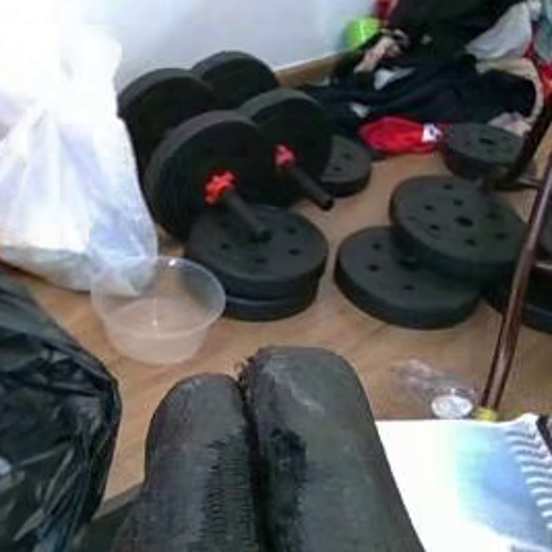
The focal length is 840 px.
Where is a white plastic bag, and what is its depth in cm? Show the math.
Location: (52, 203)
Opposite edges: (54, 282), (73, 27)
Apparent size = √((73 − 54)² + (282 − 27)²) = 256 px
Physical size ≈ 35.3 cm
Distance from the camera = focal length × physical size ÷ apparent size = 840 × 35.3 ÷ 256 = 115.8 cm
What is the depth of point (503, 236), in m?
1.221
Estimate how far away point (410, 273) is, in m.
1.186
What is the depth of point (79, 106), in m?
1.111
